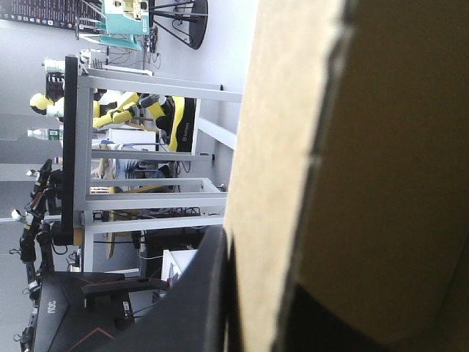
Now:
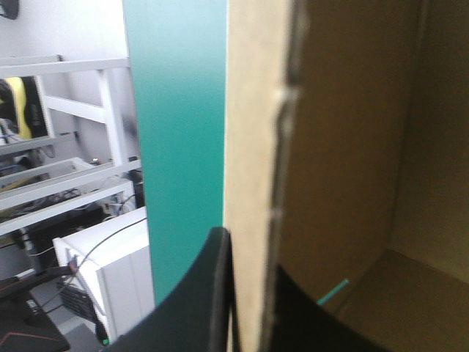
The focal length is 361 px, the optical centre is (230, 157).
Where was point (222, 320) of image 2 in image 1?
on the gripper
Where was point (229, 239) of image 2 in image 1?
on the gripper
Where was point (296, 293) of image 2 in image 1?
on the gripper
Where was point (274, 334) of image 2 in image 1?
on the gripper
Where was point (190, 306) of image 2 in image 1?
on the gripper
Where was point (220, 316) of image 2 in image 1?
on the gripper
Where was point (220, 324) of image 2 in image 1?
on the gripper
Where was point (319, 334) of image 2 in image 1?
on the gripper
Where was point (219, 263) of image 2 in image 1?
on the gripper
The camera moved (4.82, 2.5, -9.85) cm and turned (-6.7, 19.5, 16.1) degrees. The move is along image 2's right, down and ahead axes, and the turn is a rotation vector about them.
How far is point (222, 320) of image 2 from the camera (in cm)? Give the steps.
Same point in image 1: it moves with the camera, so can't triangulate
Depth by eye ~ 7.0 cm
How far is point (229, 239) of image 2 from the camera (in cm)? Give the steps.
Same point in image 1: it moves with the camera, so can't triangulate
Depth by eye ~ 10.5 cm
